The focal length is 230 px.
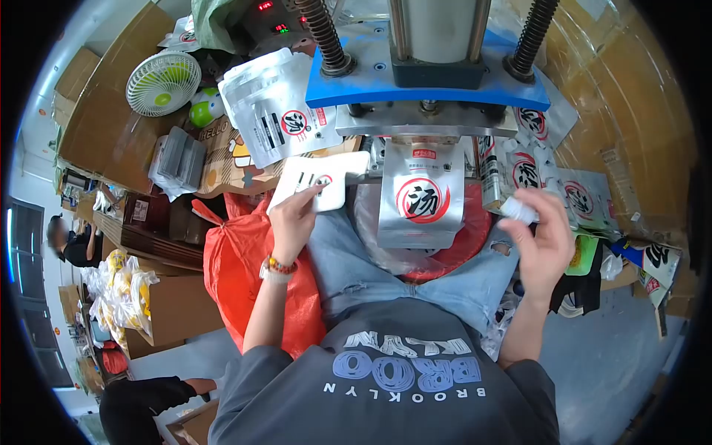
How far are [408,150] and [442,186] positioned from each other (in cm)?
7.7

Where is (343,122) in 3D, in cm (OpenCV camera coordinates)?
(-1.8, -12.0, 26.7)

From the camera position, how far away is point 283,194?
1.377 ft

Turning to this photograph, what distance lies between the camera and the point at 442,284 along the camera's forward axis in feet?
1.637

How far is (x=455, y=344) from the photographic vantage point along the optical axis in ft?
0.898

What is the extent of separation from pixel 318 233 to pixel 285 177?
6.44 inches

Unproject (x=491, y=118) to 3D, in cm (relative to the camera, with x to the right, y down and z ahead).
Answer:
(16.7, -12.5, 22.9)

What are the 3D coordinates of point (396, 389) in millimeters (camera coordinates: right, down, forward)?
(42, 184, 191)

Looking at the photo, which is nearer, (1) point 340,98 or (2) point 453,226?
(1) point 340,98

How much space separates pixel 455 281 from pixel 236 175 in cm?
57.4

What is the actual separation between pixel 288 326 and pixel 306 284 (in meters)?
0.110

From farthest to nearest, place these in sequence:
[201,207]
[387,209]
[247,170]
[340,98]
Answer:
[247,170] > [201,207] > [387,209] > [340,98]

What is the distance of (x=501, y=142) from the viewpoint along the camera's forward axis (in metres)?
0.341

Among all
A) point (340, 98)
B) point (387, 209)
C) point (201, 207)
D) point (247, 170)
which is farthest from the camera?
point (247, 170)

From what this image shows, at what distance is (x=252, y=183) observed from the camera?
466 millimetres

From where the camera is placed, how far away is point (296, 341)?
446 millimetres

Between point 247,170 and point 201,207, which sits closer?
point 201,207

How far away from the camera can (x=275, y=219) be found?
1.082 feet

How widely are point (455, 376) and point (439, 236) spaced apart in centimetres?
22.1

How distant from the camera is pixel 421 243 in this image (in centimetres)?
37.4

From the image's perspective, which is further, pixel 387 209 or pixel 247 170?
pixel 247 170

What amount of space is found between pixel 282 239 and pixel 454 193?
0.892ft

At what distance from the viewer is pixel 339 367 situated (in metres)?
0.217
